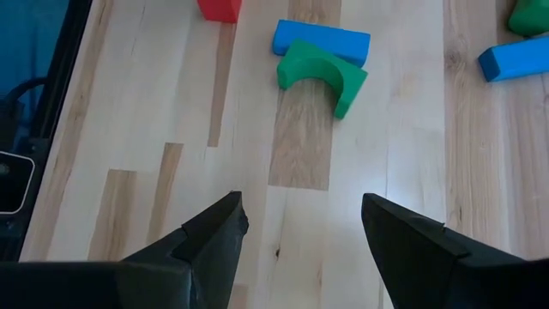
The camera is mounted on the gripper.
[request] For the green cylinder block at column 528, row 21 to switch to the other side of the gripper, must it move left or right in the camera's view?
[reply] left
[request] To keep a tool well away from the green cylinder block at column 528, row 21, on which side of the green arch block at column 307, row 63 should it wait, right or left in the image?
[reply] left
